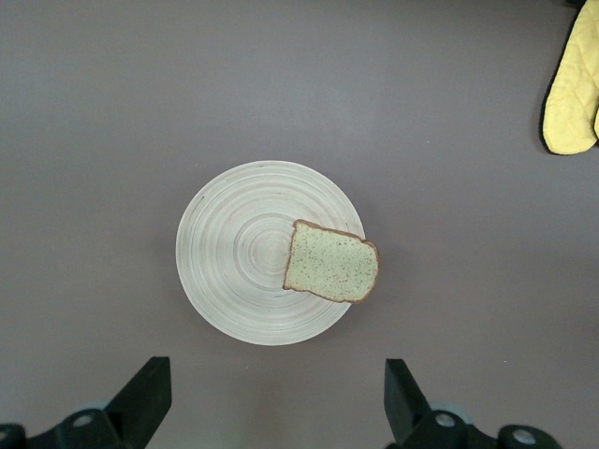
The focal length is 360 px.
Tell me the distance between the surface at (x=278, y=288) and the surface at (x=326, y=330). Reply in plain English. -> Just about 0.115 meters.
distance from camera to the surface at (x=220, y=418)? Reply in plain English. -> Around 0.656 meters.
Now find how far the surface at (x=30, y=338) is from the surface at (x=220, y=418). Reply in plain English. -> 0.362 meters
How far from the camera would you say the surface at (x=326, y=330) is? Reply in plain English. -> Approximately 0.631 meters.
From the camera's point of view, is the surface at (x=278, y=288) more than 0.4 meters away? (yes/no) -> Yes
